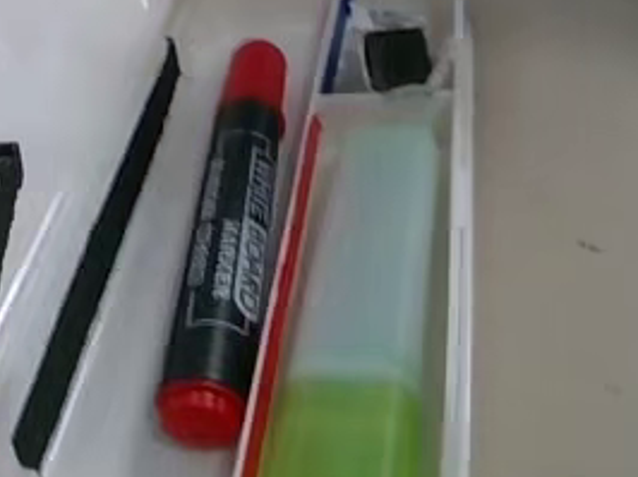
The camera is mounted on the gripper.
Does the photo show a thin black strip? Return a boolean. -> true
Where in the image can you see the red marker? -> (224, 240)
